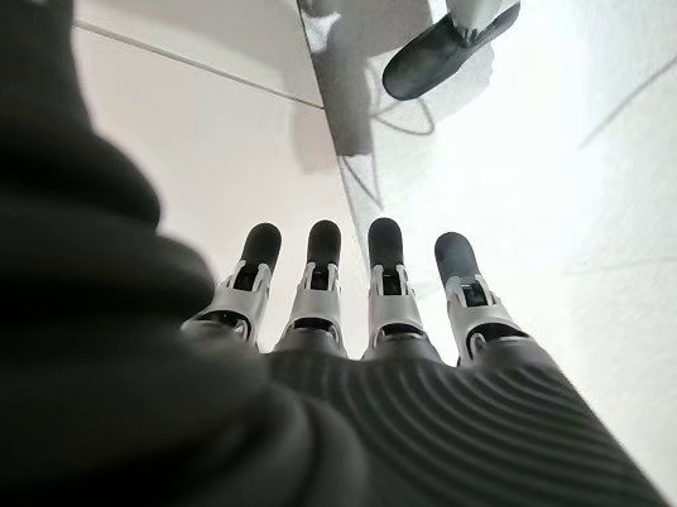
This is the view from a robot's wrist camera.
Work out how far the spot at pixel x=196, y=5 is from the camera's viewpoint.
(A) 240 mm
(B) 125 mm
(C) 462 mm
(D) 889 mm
(A) 240 mm
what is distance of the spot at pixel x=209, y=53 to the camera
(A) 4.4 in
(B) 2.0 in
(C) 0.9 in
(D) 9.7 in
(D) 9.7 in
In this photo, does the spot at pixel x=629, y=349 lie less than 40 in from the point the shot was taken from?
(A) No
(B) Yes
(B) Yes
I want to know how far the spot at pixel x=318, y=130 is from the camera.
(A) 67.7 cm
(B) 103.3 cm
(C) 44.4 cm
(C) 44.4 cm
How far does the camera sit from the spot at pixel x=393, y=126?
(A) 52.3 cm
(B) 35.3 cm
(A) 52.3 cm
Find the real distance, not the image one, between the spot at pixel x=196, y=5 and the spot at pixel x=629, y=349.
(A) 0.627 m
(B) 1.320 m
(A) 0.627 m
